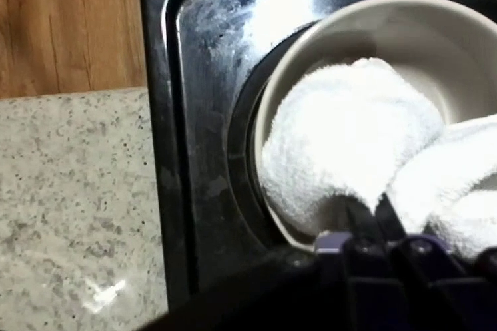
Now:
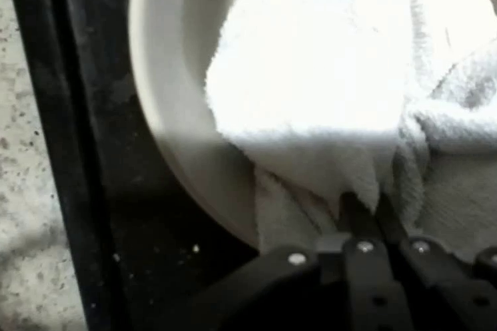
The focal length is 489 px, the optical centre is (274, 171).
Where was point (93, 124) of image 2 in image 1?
[193, 211]
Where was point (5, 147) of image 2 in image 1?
[119, 233]
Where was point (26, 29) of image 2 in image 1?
[157, 145]
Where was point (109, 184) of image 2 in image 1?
[200, 255]
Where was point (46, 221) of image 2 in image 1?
[141, 292]
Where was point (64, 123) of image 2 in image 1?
[176, 209]
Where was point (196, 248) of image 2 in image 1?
hidden
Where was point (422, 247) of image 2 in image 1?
on the gripper
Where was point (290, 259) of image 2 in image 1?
on the gripper
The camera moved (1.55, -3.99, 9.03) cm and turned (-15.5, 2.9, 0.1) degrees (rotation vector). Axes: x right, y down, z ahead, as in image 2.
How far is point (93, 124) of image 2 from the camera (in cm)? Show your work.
In image 1: (193, 211)
Lens distortion: small
Without the rotation = (193, 211) rotated by (15.5, -2.9, -0.1) degrees = (166, 77)
Shift in x = 166 - 93 = 73 px
Pixels from centre = 166 - 274 = -108 px
Depth = (focal length * move right - pixels from centre * move ahead) / shift = (489 * 1.55 - (-108) * 9.03) / 73 = (757.95 - (-975.24)) / 73 = 1733.19 / 73 = 23.7 cm
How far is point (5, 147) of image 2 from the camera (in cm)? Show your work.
In image 1: (119, 233)
Lens distortion: small
Without the rotation = (119, 233) rotated by (15.5, -2.9, -0.1) degrees = (91, 100)
Shift in x = 91 - 5 = 86 px
Pixels from centre = 91 - 274 = -183 px
Depth = (focal length * move right - pixels from centre * move ahead) / shift = (489 * 1.55 - (-183) * 9.03) / 86 = (757.95 - (-1652.49)) / 86 = 2410.44 / 86 = 28.0 cm
